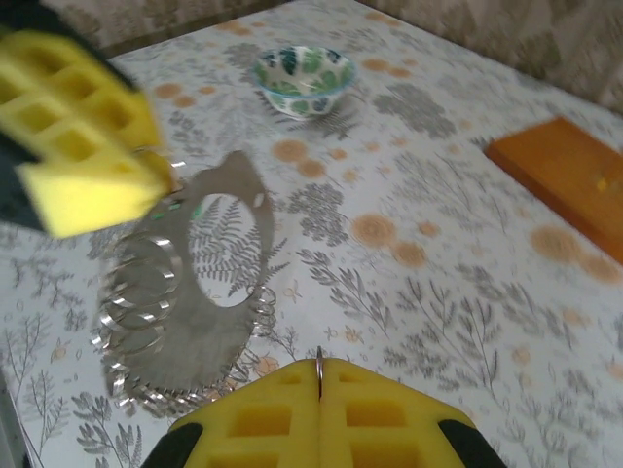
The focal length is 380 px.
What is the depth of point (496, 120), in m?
0.487
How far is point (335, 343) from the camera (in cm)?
29.5
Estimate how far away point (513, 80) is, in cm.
55.2
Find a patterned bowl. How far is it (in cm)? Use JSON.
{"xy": [304, 80], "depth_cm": 50.5}
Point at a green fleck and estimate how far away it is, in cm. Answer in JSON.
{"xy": [312, 58], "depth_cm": 49.4}
